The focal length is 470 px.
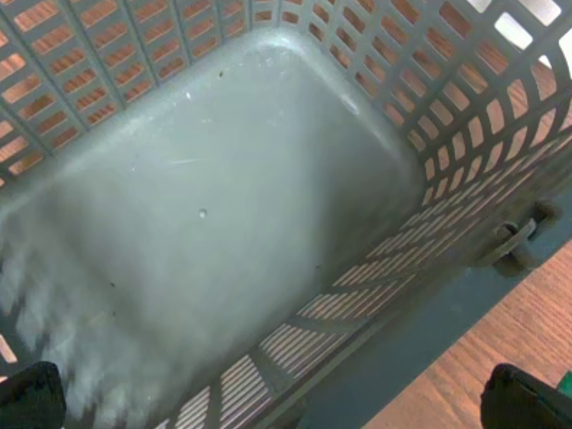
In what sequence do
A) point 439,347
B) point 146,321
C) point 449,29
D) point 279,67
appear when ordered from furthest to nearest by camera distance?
point 279,67
point 146,321
point 449,29
point 439,347

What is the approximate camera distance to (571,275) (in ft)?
1.442

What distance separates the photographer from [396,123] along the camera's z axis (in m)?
0.419

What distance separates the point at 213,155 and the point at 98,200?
10.5cm

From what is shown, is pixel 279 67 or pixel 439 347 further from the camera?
pixel 279 67

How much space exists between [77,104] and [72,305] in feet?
0.543

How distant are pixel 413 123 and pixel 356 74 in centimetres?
6.8

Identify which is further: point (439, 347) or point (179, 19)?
point (179, 19)

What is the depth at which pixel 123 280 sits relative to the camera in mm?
379

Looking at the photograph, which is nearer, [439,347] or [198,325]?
[439,347]

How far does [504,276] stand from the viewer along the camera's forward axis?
149 mm

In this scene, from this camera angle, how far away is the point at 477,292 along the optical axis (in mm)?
147

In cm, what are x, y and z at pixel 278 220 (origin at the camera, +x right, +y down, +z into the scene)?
(-0.7, 0.5, 40.3)

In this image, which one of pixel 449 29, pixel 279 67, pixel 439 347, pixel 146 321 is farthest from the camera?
pixel 279 67

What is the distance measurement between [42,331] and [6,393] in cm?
32.5

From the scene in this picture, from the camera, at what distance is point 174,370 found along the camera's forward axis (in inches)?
14.34

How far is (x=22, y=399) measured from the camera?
0.082 m

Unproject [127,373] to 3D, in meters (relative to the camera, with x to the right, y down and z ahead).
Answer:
(-0.125, 0.125, 0.361)

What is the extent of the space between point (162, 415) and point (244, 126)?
0.250 m

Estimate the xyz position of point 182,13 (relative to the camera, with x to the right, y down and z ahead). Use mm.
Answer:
(-80, -154, 360)

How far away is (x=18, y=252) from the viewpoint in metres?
0.377

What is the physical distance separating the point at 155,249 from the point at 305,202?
133mm

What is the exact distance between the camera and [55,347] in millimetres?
361
